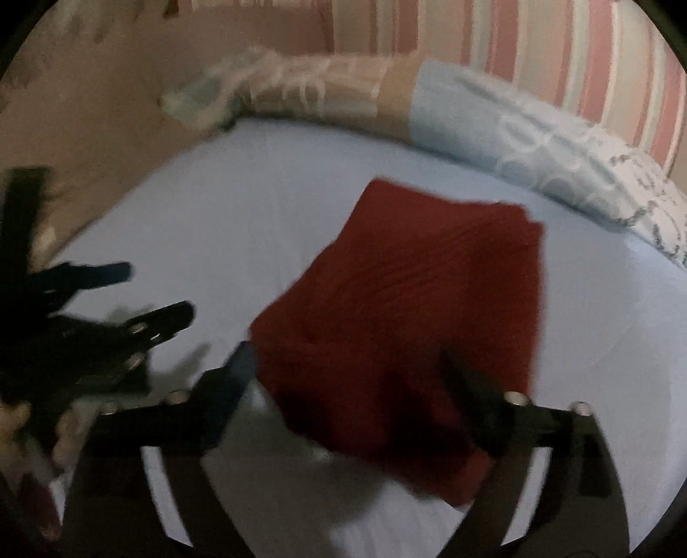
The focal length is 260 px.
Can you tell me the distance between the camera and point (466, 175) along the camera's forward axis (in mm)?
439

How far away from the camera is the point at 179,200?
417 millimetres

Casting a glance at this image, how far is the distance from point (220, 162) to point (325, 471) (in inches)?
23.32

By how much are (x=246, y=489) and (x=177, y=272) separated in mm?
267

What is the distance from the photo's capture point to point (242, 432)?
179 mm

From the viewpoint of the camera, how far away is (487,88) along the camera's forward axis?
1.326 feet

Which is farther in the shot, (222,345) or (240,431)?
(222,345)

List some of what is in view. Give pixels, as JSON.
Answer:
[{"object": "red knit garment", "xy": [403, 317]}]

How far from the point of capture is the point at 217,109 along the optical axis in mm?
698

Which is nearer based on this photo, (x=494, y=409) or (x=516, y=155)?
(x=494, y=409)

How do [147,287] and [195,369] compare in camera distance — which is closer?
[195,369]

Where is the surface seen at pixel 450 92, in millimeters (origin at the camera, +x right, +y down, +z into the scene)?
(221, -376, 426)

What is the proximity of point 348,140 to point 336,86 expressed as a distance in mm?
147

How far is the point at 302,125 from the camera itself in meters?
0.632

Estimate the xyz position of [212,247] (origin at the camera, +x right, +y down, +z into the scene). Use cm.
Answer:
(-17.6, -3.6, 32.5)

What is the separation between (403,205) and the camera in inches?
9.21

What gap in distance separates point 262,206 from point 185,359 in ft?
0.823

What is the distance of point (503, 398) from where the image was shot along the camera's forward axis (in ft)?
0.239
